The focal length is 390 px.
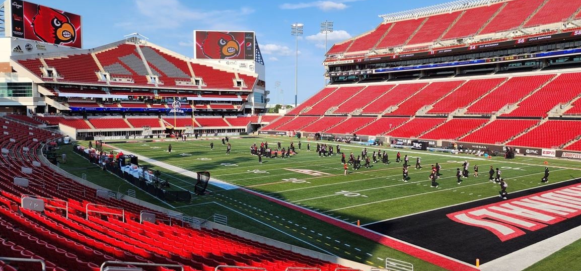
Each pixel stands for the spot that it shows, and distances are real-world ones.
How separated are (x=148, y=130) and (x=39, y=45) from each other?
75.6 ft

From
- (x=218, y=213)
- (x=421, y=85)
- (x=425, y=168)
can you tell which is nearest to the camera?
(x=218, y=213)

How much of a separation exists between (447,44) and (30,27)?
6742cm

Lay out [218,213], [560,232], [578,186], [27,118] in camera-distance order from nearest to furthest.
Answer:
[560,232]
[218,213]
[578,186]
[27,118]

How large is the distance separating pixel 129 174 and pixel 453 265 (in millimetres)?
19621

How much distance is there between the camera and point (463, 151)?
4167 cm

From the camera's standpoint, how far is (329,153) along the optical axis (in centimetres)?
3903

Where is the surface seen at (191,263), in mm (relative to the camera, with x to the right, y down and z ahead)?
(-2078, 2695, 8187)

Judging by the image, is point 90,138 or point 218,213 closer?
point 218,213

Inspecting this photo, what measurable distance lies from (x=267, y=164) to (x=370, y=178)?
31.5ft

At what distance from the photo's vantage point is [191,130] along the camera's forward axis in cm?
6797

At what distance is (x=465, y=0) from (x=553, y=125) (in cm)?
4122

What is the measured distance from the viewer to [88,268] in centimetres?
636

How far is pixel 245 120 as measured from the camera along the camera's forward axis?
76770 millimetres

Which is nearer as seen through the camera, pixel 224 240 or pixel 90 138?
pixel 224 240

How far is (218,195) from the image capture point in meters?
21.4

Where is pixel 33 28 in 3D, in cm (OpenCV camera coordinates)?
(-4084, -1692, 6208)

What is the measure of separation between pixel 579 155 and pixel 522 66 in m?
25.4

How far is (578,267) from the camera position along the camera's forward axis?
37.1 feet

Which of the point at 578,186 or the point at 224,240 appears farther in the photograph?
the point at 578,186

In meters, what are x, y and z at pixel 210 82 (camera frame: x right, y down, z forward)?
(-16.52, -10.83, 80.08)

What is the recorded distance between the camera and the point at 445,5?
76126 millimetres

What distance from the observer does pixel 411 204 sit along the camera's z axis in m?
19.1
